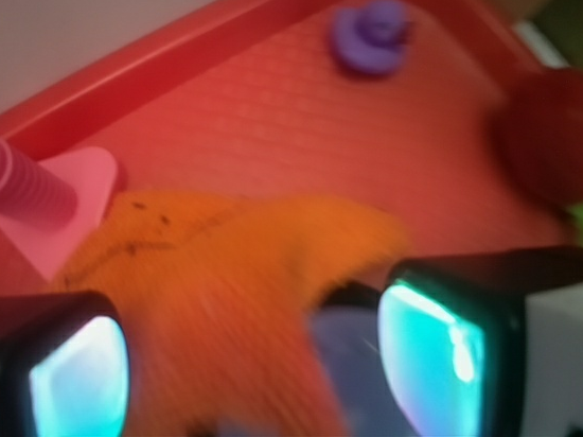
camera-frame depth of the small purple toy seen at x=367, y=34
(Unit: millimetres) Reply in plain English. The small purple toy seen at x=367, y=34 lies at roughly 141 mm from the camera.
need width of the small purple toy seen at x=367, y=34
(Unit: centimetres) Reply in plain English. Side to side, the width of the small purple toy seen at x=367, y=34 is about 3.1 cm.
